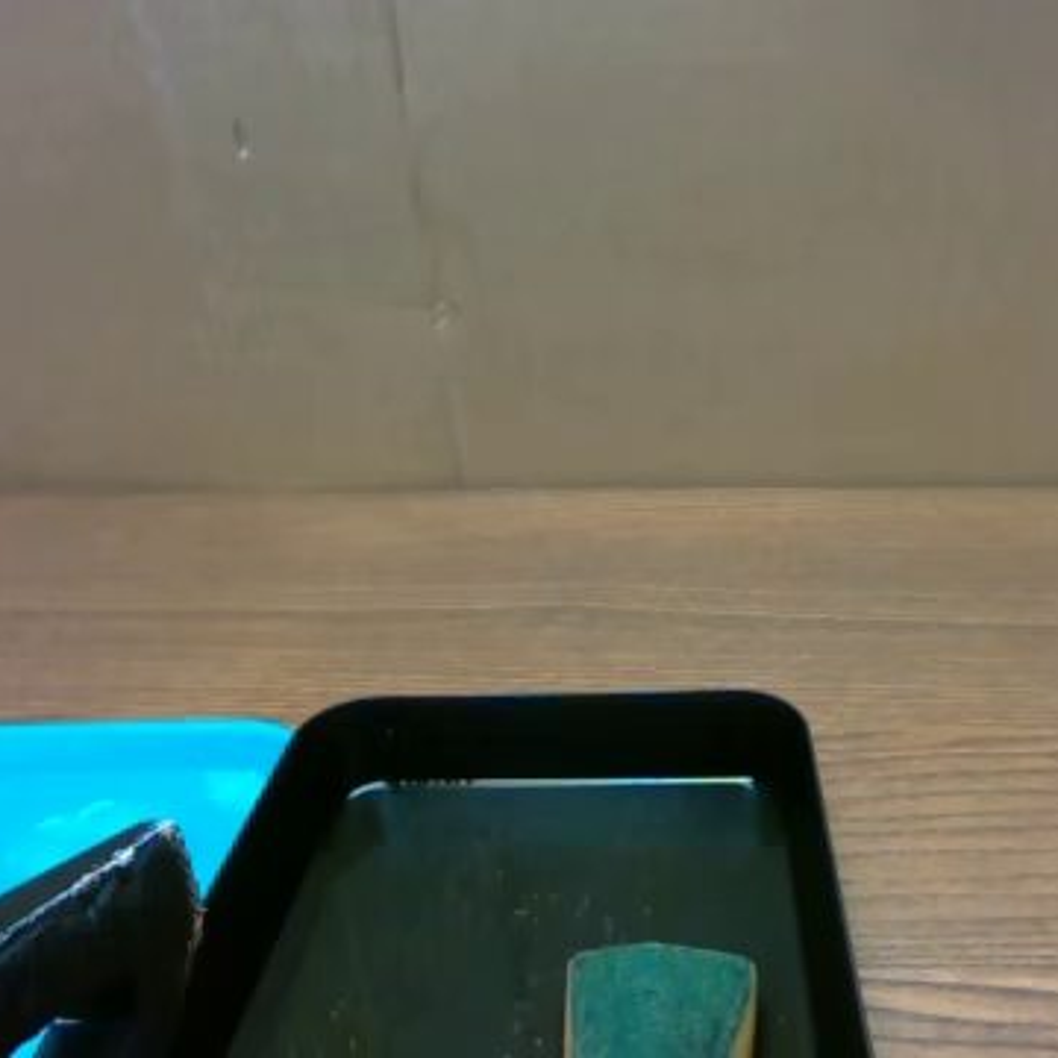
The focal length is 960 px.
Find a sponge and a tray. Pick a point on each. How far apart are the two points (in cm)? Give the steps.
Sponge: pixel (659, 1003), depth ≈ 25.8 cm
Tray: pixel (489, 836), depth ≈ 35.3 cm
Offset in the image plane ≈ 6.4 cm
Depth offset = 35.3 − 25.8 = 9.5 cm
Total distance = √(offset in the image plane² + depth offset²) = √(6.4² + 9.5²) = 11.5 cm
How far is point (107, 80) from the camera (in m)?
0.54
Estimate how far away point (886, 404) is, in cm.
60.3
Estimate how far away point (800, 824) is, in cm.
32.7
